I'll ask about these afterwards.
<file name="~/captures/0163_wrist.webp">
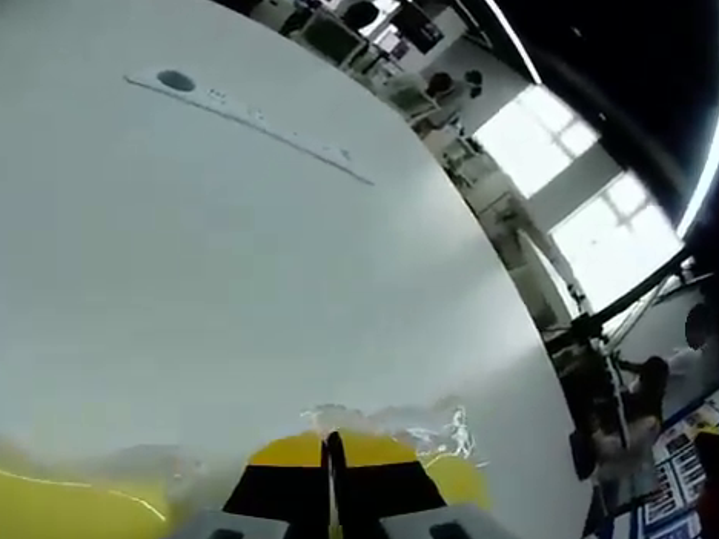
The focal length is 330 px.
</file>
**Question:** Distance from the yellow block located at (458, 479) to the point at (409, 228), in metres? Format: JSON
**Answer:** {"result_m": 0.297}

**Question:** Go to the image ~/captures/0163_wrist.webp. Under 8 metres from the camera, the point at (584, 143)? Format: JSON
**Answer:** {"result": true}

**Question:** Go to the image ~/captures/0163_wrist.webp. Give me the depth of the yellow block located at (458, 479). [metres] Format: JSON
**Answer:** {"result_m": 0.126}

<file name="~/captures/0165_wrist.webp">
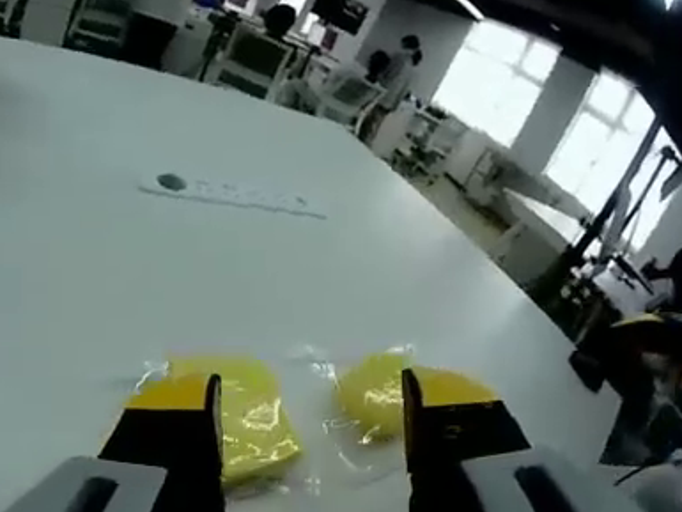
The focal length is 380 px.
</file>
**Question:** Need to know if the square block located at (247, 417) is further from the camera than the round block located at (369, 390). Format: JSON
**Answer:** {"result": false}

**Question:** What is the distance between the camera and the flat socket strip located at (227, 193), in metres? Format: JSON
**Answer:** {"result_m": 0.514}

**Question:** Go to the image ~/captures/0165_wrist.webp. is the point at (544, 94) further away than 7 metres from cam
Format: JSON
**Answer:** {"result": false}

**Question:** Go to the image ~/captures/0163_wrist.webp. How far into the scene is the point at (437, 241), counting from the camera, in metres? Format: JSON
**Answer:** {"result_m": 0.430}

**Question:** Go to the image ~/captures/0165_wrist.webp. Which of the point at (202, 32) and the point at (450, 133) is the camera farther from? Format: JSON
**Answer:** {"result": "point at (450, 133)"}

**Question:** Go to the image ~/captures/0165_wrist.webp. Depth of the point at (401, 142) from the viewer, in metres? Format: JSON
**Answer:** {"result_m": 4.496}

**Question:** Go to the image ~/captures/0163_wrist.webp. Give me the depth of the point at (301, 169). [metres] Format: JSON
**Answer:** {"result_m": 0.285}

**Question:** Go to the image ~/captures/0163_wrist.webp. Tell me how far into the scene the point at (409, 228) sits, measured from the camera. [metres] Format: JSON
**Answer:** {"result_m": 0.384}

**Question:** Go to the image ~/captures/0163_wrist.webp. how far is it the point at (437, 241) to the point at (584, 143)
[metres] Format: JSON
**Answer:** {"result_m": 5.282}

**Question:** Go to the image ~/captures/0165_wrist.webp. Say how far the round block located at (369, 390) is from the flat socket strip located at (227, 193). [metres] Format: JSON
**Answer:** {"result_m": 0.346}

